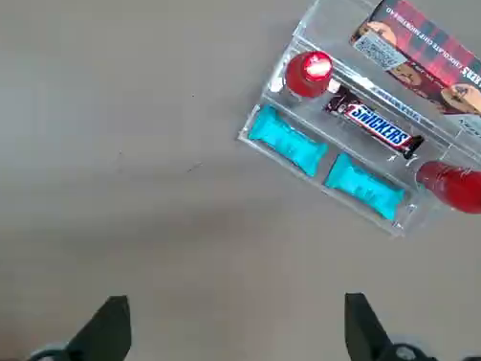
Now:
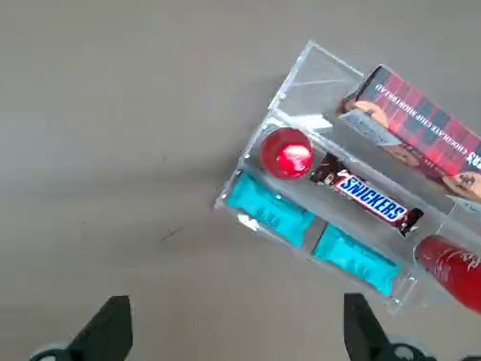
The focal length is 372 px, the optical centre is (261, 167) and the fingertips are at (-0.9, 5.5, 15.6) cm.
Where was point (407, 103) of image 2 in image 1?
[413, 24]
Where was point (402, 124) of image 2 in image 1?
[407, 42]
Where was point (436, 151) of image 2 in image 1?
[436, 66]
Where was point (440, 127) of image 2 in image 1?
[440, 45]
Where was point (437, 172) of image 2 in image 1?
[436, 86]
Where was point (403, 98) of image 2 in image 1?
[409, 20]
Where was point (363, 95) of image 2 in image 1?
[375, 16]
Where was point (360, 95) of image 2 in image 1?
[373, 17]
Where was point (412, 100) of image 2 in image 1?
[417, 21]
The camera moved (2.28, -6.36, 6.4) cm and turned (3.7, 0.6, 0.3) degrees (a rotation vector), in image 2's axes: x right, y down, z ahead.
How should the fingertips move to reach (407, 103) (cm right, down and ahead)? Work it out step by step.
Same point in image 1: (413, 24)
Lens distortion: small
With the camera's turn undone = (413, 24) rotated by (-3.7, -0.6, -0.3) degrees = (404, 51)
Disparity in y = 51 − 103 = -52 px
Pixels from centre = 51 − 167 = -116 px
Depth = (focal length × move down − pixels from centre × move ahead) ÷ disparity = (372 × (-6.36) − (-116) × 6.4) ÷ (-52) = (-2365.92 − (-742.4)) ÷ (-52) = -1623.52 ÷ (-52) = 31.2 cm
Right of the camera = (x − centre x) × depth ÷ focal length = (407 − 261) × 31.2 ÷ 372 = 12.2 cm
Down from the camera = (y − centre y) × depth ÷ focal length = (103 − 167) × 31.2 ÷ 372 = -5.4 cm
From the fingertips = (right, down, depth) − fingertips = (12.2, -5.4, 31.2) − (-0.9, 5.5, 15.6) = (13.1, -10.9, 15.6) cm
Between the fingers? no
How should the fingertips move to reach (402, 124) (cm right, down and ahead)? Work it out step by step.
Same point in image 1: (407, 42)
Lens distortion: small
With the camera's turn undone = (407, 42) rotated by (-3.7, -0.6, -0.3) degrees = (399, 68)
Disparity in y = 68 − 124 = -56 px
Pixels from centre = 68 − 167 = -99 px
Depth = (focal length × move down − pixels from centre × move ahead) ÷ disparity = (372 × (-6.36) − (-99) × 6.4) ÷ (-56) = (-2365.92 − (-633.6)) ÷ (-56) = -1732.32 ÷ (-56) = 30.9 cm
Right of the camera = (x − centre x) × depth ÷ focal length = (402 − 261) × 30.9 ÷ 372 = 11.7 cm
Down from the camera = (y − centre y) × depth ÷ focal length = (124 − 167) × 30.9 ÷ 372 = -3.6 cm
From the fingertips = (right, down, depth) − fingertips = (11.7, -3.6, 30.9) − (-0.9, 5.5, 15.6) = (12.6, -9.1, 15.3) cm
Between the fingers? no
